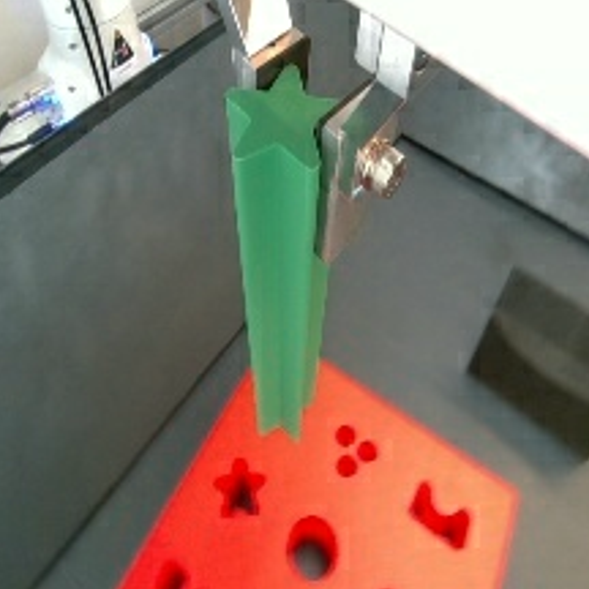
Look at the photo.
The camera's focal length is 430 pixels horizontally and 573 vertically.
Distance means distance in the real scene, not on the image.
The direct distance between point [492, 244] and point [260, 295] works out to 18.5 in.
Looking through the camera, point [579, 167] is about 21.4 in away.
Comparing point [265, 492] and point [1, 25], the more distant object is point [1, 25].
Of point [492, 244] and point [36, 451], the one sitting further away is point [492, 244].
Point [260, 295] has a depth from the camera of 6.2 in.
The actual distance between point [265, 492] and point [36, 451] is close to 7.6 in.
